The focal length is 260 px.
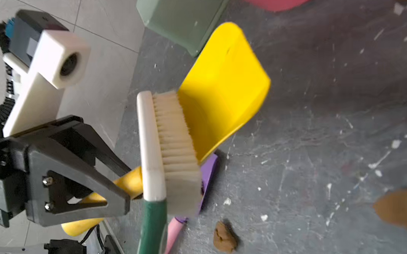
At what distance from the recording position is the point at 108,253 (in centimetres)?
52.3

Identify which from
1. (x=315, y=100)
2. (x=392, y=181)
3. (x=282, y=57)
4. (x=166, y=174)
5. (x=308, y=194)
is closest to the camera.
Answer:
(x=166, y=174)

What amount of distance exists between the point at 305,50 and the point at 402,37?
7.3 centimetres

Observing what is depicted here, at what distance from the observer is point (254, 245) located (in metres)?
0.27

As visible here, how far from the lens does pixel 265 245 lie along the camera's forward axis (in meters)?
0.26

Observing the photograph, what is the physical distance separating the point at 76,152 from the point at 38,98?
0.06 metres

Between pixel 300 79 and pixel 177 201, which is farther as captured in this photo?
pixel 300 79

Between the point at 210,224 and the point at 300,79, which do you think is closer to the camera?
the point at 300,79

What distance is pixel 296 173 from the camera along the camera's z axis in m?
0.26

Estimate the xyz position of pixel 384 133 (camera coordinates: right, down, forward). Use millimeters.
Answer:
(123, 7, 217)

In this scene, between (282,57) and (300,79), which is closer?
(300,79)

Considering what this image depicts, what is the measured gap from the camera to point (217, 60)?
167 mm

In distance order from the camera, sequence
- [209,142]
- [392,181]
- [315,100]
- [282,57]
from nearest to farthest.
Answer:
[209,142] < [392,181] < [315,100] < [282,57]

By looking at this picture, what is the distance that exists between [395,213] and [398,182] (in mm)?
20

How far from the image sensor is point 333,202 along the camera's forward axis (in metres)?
0.23

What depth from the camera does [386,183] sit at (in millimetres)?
205

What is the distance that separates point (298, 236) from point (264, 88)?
0.15 metres

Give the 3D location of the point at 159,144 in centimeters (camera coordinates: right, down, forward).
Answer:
(-2.2, 0.8, 12.2)

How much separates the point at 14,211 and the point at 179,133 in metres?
0.15

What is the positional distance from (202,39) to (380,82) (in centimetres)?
26.2

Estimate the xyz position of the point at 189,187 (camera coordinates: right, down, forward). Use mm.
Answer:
(-7, 26, 116)

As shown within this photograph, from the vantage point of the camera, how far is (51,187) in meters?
0.17

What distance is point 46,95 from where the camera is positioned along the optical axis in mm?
180
